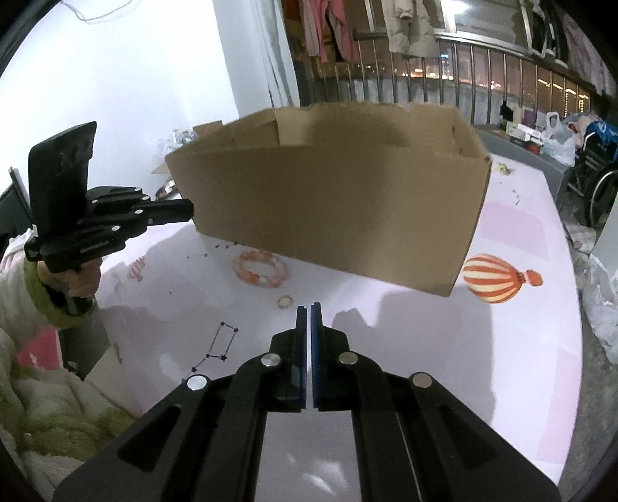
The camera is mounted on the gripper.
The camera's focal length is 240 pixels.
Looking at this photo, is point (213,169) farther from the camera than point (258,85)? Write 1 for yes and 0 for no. 0
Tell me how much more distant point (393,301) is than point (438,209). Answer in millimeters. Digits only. 58
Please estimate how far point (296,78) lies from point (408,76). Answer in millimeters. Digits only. 1166
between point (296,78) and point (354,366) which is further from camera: point (296,78)
